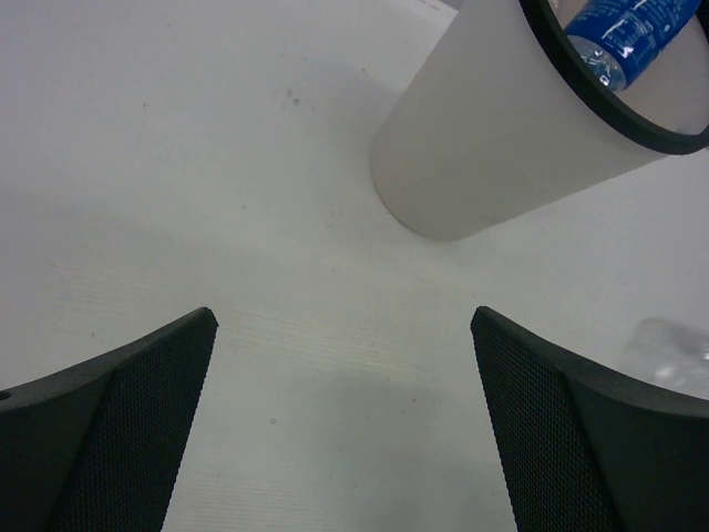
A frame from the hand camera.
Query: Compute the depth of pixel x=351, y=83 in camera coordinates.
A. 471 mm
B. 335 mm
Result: A.
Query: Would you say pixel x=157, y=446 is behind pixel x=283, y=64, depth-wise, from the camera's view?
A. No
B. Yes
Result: A.
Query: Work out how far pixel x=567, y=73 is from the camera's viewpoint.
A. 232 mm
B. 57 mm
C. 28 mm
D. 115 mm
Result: A.
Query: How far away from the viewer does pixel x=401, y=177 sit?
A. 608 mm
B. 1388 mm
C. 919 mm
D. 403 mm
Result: D.
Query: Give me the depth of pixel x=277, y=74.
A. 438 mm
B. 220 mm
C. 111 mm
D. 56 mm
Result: A.
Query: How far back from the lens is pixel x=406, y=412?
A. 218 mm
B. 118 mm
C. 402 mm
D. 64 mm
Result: C.
